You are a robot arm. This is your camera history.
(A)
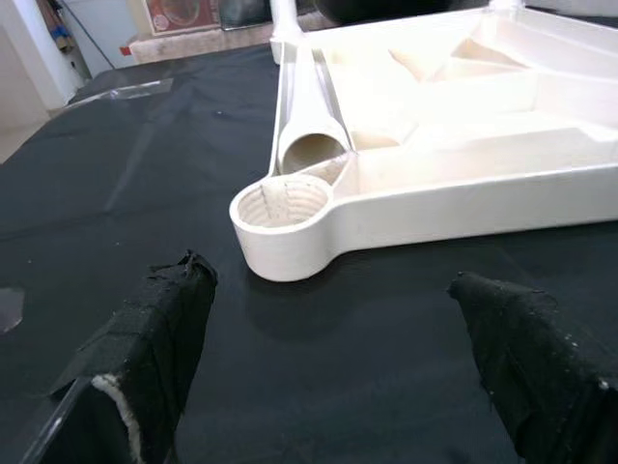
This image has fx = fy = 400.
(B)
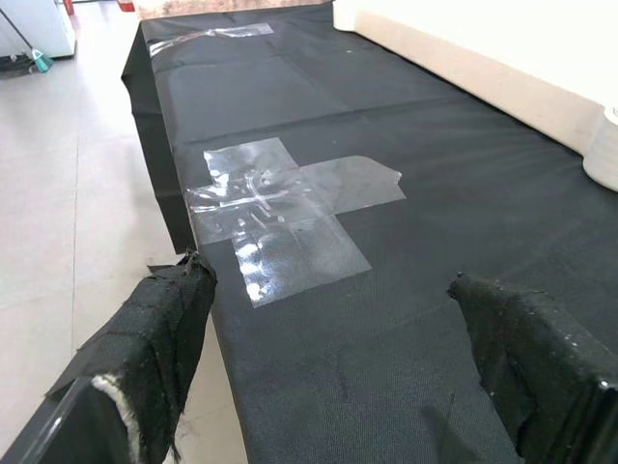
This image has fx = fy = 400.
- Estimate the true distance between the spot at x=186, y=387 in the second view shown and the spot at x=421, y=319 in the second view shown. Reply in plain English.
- The straight-line distance between the spot at x=186, y=387 in the second view shown and the spot at x=421, y=319 in the second view shown is 11.5 centimetres.
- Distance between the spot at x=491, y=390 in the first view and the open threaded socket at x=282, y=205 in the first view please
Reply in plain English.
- The vector from the spot at x=491, y=390 in the first view to the open threaded socket at x=282, y=205 in the first view has a length of 14.0 centimetres.
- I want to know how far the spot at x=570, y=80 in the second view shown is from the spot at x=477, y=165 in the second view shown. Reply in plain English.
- distance from the spot at x=570, y=80 in the second view shown to the spot at x=477, y=165 in the second view shown is roughly 10.0 centimetres
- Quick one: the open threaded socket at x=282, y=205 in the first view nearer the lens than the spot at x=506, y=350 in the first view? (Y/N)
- N
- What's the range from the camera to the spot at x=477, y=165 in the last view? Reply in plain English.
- The depth of the spot at x=477, y=165 in the last view is 26.9 centimetres.
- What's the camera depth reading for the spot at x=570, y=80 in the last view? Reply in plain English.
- In camera coordinates, the spot at x=570, y=80 in the last view has a depth of 28.5 centimetres.
